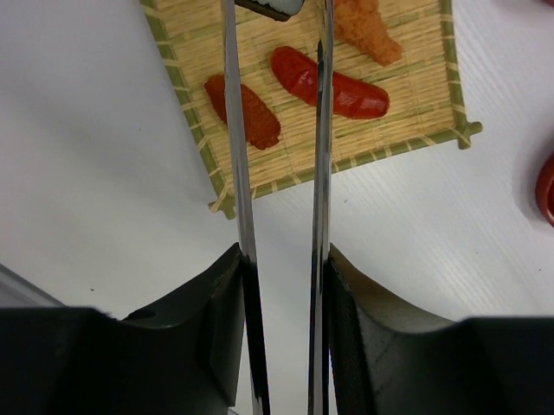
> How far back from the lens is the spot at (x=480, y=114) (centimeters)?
28.5 cm.
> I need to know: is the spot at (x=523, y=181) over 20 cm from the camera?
Yes.
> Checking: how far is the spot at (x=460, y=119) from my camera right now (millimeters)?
262 mm.
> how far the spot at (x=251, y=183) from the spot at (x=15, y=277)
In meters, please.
0.245 m.
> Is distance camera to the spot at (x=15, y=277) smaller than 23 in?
Yes.
